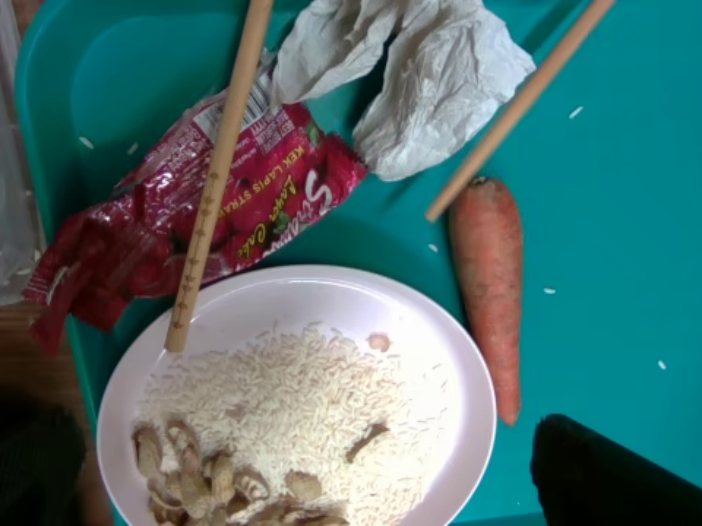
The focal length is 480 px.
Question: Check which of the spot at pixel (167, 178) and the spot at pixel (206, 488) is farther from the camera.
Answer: The spot at pixel (206, 488)

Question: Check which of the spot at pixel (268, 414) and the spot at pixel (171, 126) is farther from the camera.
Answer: The spot at pixel (268, 414)

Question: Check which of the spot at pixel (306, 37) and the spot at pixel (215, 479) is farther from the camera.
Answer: The spot at pixel (215, 479)

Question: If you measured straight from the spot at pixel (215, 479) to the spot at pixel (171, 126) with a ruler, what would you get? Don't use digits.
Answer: Sixteen centimetres

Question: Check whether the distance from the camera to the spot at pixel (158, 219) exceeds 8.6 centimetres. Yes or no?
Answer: Yes

